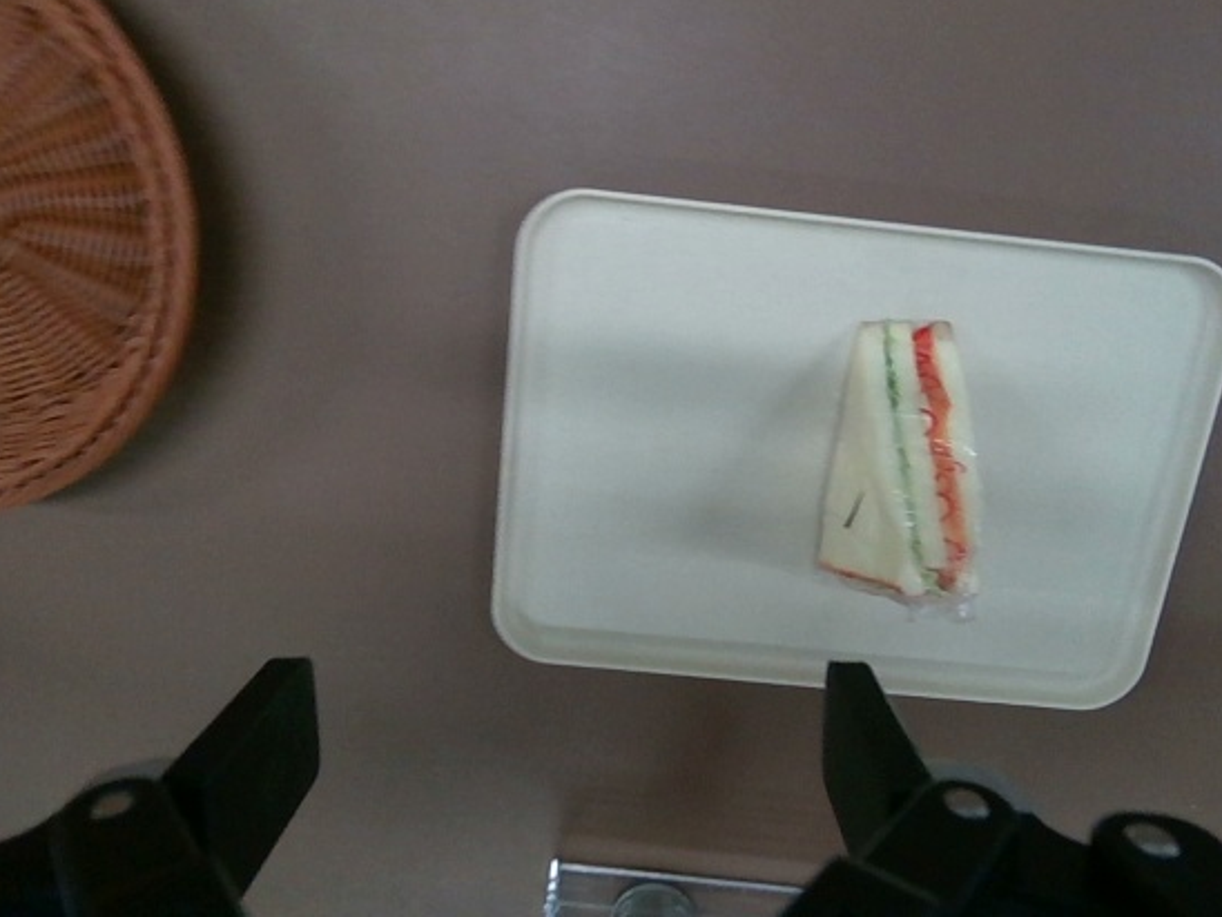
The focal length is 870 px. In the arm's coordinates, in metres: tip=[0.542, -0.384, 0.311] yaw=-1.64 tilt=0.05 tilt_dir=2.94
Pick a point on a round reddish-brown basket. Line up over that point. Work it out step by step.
Round reddish-brown basket: at (59, 208)
Going straight down, the gripper lands at: (619, 368)
Error right in the picture ≈ -0.277 m
Error up in the picture ≈ 0.087 m
Picture right, in the arm's axes = (cos(yaw), sin(yaw)) = (cos(-1.64), sin(-1.64)) = (-0.069, -0.998)
Picture up, in the arm's axes = (-sin(yaw), cos(yaw)) = (0.998, -0.069)
Move = error right · picture right + error up · picture up = -0.277 · (-0.069, -0.998) + 0.087 · (0.998, -0.069) = (0.106, 0.270) m
New position = tip + move = (0.542, -0.384) + (0.106, 0.270) = (0.648, -0.114) m
Distance to move = √(0.106² + 0.270²) = 0.290 m
Lined up before the move (within 0.02 m)? 0.290 ≥ 0.02, so no
